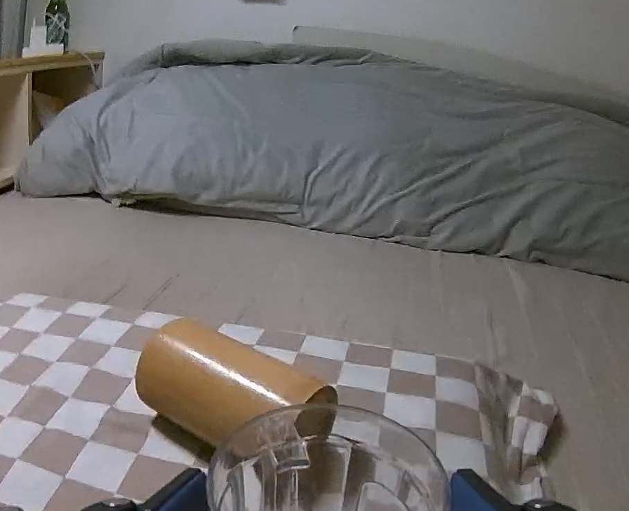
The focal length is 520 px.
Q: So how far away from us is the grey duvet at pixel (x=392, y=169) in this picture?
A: about 99.6 cm
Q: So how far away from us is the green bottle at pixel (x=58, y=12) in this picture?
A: about 128.4 cm
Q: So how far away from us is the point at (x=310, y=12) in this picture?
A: about 126.1 cm
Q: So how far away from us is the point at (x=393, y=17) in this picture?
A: about 123.5 cm
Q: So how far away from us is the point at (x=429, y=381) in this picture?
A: about 41.4 cm
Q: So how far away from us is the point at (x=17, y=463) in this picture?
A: about 28.4 cm
